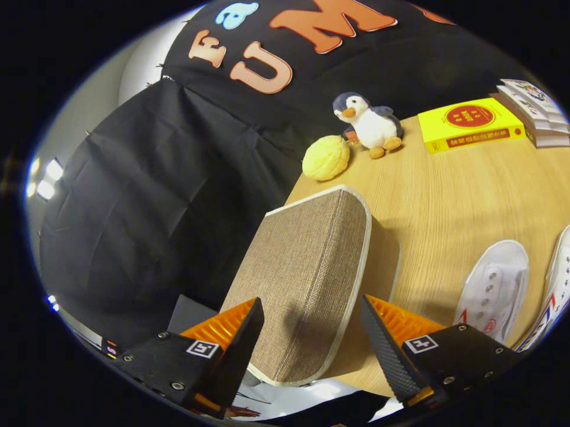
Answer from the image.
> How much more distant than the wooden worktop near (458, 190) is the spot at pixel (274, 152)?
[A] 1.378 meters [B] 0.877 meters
B
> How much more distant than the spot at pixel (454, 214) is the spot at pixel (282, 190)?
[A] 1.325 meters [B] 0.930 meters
B
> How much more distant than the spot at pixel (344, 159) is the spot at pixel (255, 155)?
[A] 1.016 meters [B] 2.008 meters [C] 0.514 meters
C
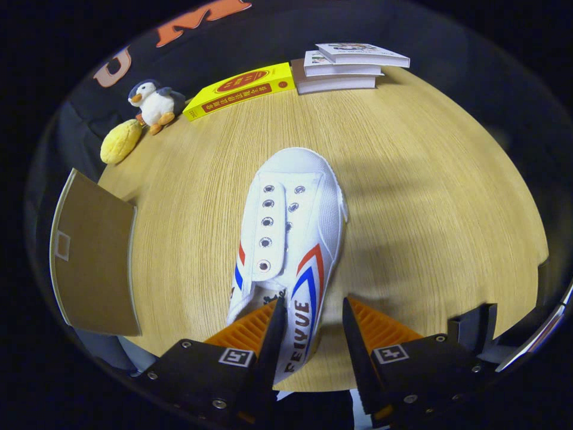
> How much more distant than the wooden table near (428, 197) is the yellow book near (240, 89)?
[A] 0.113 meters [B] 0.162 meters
B
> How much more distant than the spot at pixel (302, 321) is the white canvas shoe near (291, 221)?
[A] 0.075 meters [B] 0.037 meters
B
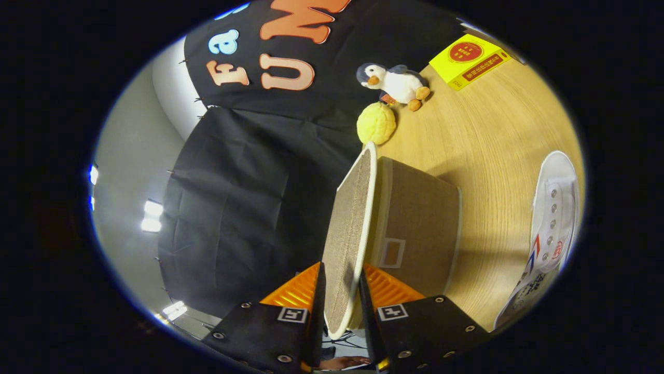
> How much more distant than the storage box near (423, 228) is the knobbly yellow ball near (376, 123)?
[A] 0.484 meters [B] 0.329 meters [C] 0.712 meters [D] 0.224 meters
B
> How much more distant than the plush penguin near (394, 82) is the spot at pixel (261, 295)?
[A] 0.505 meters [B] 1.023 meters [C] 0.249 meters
A
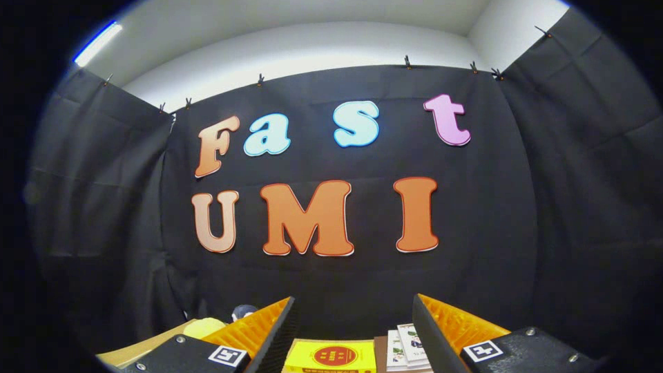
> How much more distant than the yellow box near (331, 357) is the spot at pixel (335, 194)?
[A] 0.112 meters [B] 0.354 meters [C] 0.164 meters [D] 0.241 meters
B
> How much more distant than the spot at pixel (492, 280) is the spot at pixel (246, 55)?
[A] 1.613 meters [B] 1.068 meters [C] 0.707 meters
C
